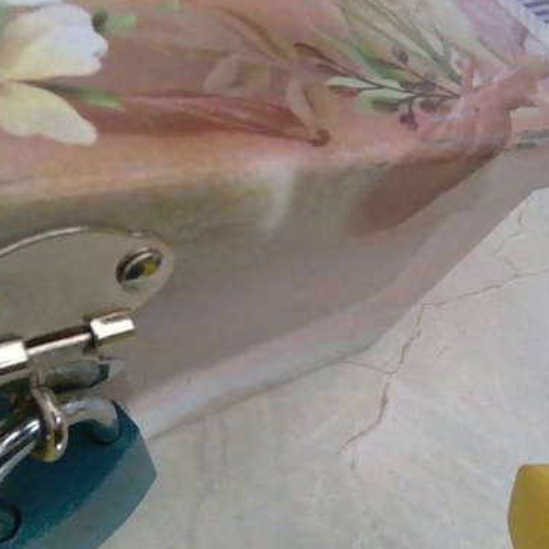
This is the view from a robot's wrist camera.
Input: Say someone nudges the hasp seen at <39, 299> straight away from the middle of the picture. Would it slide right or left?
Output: Left.
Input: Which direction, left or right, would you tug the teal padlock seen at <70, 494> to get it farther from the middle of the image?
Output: Left.
